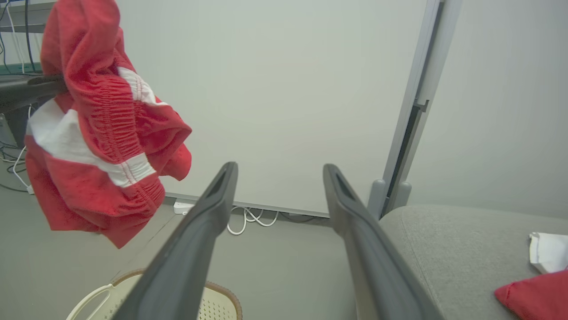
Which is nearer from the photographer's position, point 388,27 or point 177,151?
point 177,151

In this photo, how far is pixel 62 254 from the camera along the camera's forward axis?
661 mm

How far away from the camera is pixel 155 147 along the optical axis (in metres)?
0.179

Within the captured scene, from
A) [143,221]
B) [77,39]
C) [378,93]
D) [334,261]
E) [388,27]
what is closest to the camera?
[77,39]

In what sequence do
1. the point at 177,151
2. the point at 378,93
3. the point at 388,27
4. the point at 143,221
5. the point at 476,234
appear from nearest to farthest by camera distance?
the point at 143,221
the point at 177,151
the point at 476,234
the point at 388,27
the point at 378,93

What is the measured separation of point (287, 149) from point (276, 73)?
0.760 ft

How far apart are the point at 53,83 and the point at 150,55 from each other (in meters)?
0.616

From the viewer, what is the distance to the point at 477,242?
11.95 inches

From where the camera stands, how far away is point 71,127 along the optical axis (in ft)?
0.458

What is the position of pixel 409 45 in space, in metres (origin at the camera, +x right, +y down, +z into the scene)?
(0.320, -0.283, 0.530)

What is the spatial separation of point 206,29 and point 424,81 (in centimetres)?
60.6

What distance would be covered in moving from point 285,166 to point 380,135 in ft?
1.015

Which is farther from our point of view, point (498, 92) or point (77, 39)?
point (498, 92)

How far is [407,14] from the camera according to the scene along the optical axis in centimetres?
50.5

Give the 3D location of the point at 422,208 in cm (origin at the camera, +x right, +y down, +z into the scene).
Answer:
(27.0, 9.5, 41.0)

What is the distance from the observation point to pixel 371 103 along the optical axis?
1.982ft

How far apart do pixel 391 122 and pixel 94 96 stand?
2.144 feet

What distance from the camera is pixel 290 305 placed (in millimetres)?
563

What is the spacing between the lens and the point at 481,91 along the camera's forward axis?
0.540 m

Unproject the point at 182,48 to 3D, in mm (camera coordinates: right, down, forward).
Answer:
(-289, -320, 623)

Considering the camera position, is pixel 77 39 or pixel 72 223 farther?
pixel 72 223

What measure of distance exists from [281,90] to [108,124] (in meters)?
0.538

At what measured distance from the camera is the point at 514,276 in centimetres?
24.6
